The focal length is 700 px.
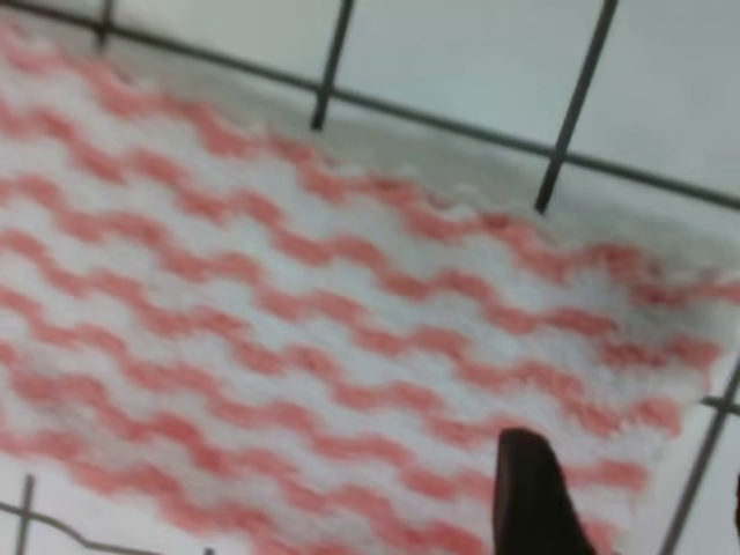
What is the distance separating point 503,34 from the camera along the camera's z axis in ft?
0.502

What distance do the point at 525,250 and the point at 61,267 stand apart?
0.114m

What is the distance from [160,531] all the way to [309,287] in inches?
3.20

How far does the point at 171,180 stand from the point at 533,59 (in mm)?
87

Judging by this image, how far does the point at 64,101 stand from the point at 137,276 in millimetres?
44

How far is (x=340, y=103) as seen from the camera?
0.161 m

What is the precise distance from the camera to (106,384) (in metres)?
0.185

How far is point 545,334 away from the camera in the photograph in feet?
0.560

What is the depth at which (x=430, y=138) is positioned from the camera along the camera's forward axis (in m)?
0.161

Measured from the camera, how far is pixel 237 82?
0.529ft

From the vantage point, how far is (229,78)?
161 millimetres

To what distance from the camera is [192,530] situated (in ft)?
0.631

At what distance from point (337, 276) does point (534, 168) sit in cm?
5.3

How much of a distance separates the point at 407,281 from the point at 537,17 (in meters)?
0.065

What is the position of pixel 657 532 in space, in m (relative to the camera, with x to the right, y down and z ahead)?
(0.078, 0.061, 0.184)

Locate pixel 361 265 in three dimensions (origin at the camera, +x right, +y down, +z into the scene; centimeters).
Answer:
(0.1, -0.8, 17.0)

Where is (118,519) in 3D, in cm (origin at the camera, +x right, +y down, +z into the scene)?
(-6.5, 6.1, 19.4)

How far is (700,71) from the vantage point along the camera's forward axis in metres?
0.152
